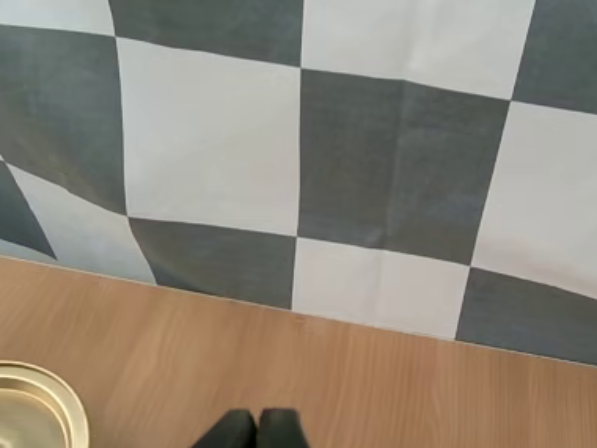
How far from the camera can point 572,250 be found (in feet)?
1.532

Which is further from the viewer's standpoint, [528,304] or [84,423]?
[528,304]

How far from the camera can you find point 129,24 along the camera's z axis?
1.572 feet

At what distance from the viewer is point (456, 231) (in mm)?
497

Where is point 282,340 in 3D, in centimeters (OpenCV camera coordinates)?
(-1.5, 10.6, 54.9)

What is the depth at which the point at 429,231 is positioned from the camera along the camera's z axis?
1.658 feet

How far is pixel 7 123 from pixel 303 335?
33.4cm

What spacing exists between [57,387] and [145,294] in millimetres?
168

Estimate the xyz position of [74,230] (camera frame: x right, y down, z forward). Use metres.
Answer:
(-0.231, 0.007, 0.641)

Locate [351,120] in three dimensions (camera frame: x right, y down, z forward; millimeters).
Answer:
(41, -79, 470)

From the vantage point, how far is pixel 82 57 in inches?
19.93

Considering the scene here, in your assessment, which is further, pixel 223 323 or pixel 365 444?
pixel 223 323

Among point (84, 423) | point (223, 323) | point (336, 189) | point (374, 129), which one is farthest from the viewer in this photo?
point (223, 323)

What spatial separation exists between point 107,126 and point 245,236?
0.151m

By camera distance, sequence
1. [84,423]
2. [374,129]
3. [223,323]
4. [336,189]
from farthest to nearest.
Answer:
[223,323]
[336,189]
[374,129]
[84,423]

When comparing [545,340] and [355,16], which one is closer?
[355,16]

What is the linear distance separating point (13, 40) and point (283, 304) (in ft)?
1.051

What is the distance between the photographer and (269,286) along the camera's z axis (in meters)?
0.580

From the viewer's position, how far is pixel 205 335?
554 millimetres

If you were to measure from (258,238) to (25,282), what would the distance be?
0.777 ft

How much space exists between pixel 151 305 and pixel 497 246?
32.0 cm

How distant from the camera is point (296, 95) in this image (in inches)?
18.56

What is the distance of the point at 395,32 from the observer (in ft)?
1.383
